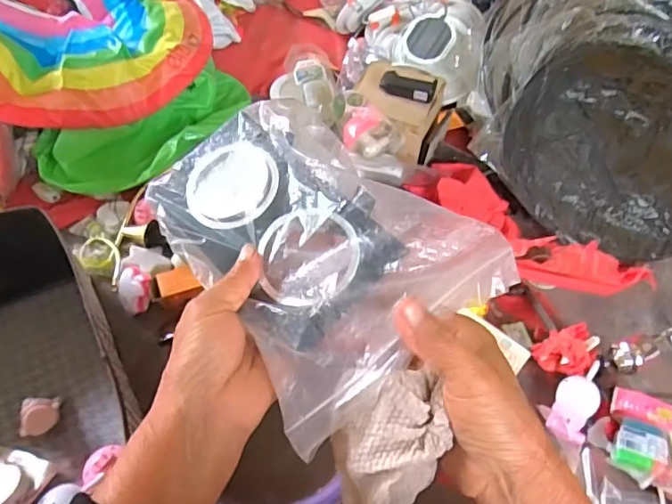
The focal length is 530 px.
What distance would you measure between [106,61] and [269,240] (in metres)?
0.852

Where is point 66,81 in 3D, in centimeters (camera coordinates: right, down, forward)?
(-49.9, -31.6, 97.5)

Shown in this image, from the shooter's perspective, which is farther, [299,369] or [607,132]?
[607,132]

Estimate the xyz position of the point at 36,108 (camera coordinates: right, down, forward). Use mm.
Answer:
(-560, -269, 984)

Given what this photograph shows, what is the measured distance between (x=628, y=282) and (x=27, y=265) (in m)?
1.022

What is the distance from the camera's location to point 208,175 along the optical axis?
0.366 meters

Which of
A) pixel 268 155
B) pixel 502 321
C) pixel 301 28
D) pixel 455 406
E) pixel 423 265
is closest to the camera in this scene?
pixel 455 406

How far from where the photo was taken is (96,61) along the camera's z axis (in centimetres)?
99.5

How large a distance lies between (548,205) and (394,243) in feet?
2.476

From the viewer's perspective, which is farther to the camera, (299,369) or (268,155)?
(268,155)

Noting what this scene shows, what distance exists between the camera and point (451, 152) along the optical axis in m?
1.031

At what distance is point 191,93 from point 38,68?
0.282 m

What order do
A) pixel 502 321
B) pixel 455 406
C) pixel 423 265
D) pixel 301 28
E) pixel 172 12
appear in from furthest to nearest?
1. pixel 301 28
2. pixel 172 12
3. pixel 502 321
4. pixel 423 265
5. pixel 455 406

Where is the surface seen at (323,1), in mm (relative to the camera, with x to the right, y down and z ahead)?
(-33, -646, 1358)

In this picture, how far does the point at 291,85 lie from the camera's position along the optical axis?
114.1 cm

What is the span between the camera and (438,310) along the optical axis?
280 mm

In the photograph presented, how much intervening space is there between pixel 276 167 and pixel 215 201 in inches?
1.89

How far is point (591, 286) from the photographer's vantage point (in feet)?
2.989

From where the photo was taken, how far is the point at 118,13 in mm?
1178

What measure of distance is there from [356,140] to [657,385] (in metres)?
0.637

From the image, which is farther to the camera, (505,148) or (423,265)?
(505,148)

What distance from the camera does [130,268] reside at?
2.830 feet

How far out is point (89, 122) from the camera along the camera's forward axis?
3.336ft
